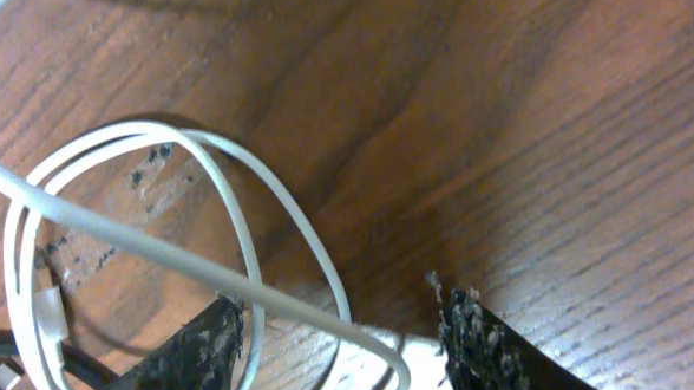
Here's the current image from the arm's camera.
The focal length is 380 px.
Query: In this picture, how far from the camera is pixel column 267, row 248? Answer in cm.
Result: roughly 10.4 cm
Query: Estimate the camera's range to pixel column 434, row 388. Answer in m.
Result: roughly 0.102 m
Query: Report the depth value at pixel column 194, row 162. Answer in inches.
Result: roughly 4.1 in
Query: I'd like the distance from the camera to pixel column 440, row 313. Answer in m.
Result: roughly 0.096 m
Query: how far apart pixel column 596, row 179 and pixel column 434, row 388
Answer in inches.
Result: roughly 2.6 in
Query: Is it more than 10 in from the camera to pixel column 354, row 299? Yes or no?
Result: no
